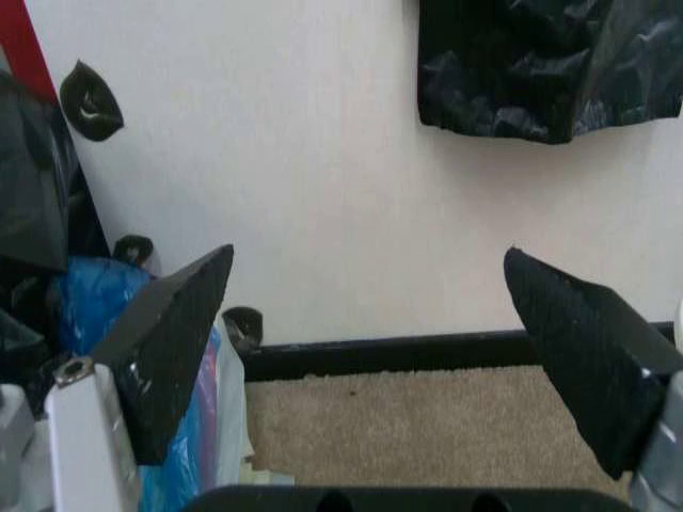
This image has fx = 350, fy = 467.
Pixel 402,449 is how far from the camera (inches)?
18.9 inches.
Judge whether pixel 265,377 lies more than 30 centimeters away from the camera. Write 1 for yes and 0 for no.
1
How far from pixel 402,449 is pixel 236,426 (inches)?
8.9 inches.
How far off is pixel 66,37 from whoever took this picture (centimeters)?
38.1 centimeters.
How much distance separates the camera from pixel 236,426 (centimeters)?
42.0 centimeters.
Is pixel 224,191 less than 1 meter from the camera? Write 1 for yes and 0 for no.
1
